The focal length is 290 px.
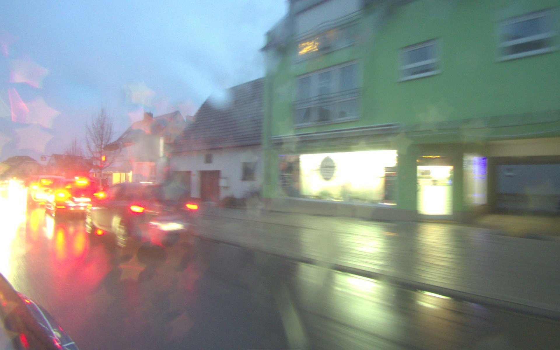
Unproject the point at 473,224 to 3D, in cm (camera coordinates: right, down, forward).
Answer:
(603, 148, 886)

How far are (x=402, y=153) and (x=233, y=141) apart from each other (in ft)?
32.6

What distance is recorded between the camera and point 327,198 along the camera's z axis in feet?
38.3

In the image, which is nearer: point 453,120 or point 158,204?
point 158,204

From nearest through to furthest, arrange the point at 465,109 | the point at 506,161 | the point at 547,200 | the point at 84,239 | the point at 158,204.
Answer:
the point at 158,204 → the point at 465,109 → the point at 84,239 → the point at 506,161 → the point at 547,200

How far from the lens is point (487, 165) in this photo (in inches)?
478

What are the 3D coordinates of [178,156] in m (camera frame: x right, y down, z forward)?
(-6.91, -1.24, 20.78)

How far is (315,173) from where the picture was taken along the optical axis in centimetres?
1206

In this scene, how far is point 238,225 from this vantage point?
16.6m

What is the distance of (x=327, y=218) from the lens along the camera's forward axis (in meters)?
10.8

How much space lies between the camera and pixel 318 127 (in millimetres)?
11481

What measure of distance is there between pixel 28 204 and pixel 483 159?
23111mm

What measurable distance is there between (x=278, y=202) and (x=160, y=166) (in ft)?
41.7

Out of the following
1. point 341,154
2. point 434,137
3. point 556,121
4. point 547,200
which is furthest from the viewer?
point 547,200

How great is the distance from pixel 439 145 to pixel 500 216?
169 inches

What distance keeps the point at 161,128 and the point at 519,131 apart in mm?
46919

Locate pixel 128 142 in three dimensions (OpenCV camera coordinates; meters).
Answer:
(-21.58, -4.54, 42.69)

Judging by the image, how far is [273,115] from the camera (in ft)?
43.7

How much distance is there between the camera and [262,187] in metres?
13.7

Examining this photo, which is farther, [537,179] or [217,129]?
[537,179]

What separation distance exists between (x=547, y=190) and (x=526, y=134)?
2033 cm

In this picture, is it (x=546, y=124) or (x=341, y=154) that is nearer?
(x=546, y=124)

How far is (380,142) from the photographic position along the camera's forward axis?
985 cm
